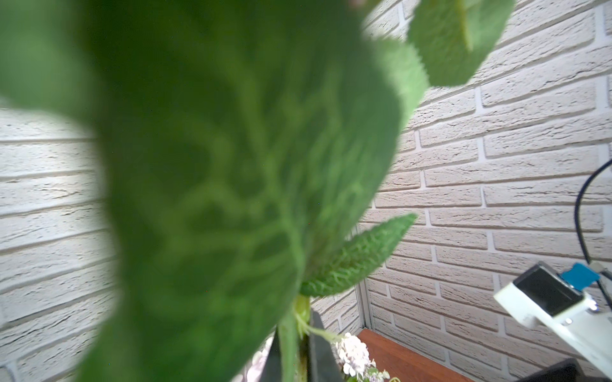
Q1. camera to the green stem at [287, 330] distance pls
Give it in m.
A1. 0.08 m.

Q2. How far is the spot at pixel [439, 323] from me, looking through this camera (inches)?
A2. 23 in.

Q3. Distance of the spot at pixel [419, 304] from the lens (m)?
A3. 0.62 m.

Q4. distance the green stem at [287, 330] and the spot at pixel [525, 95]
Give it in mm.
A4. 559 mm.

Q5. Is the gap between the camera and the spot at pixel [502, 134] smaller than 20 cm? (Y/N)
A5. N.

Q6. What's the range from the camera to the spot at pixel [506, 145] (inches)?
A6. 16 in.

